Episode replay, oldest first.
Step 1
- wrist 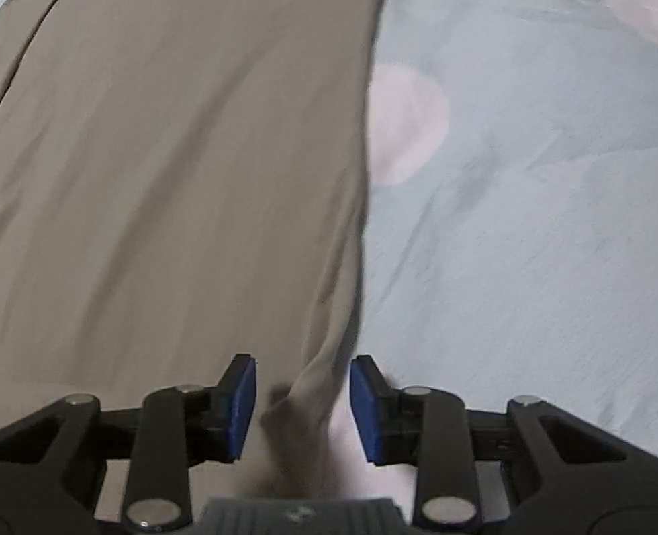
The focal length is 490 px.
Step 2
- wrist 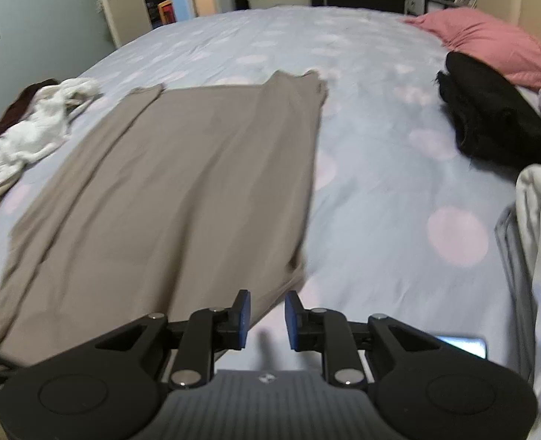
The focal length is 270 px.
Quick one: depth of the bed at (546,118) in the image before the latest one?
7.9 inches
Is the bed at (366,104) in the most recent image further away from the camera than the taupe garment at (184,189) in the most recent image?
Yes
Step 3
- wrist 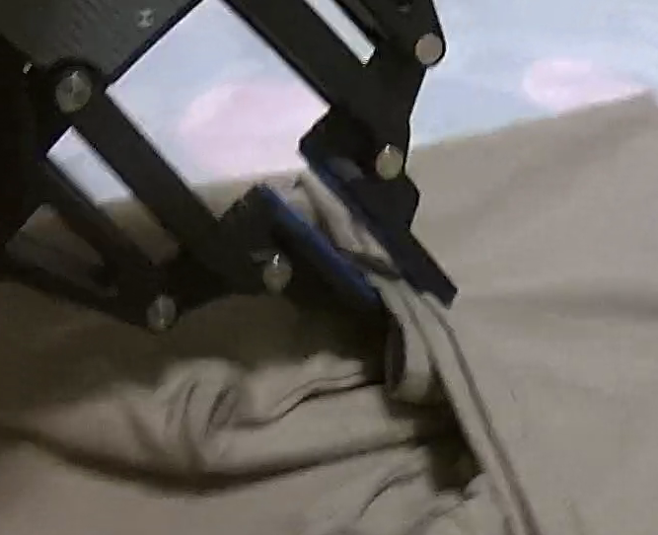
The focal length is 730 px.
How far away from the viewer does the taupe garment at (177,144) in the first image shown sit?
9.6 inches
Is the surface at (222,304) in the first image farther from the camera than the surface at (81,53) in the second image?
No
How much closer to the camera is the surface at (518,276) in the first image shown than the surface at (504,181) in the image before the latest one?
3.0 inches
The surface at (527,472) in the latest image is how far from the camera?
6.0 inches
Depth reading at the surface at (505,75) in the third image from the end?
8.4 inches
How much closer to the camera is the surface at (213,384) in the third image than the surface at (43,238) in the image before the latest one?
3.4 inches
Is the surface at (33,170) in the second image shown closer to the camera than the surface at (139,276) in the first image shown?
No
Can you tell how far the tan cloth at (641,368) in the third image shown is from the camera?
7.6 inches
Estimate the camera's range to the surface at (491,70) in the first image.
8.6 inches
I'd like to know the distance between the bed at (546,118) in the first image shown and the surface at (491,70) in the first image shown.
1.5 inches
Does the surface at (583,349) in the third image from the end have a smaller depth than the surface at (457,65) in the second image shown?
Yes
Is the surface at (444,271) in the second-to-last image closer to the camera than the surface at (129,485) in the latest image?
No
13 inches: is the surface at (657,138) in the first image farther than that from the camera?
No
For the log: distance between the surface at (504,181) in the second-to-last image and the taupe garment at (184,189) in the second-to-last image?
15.4 inches
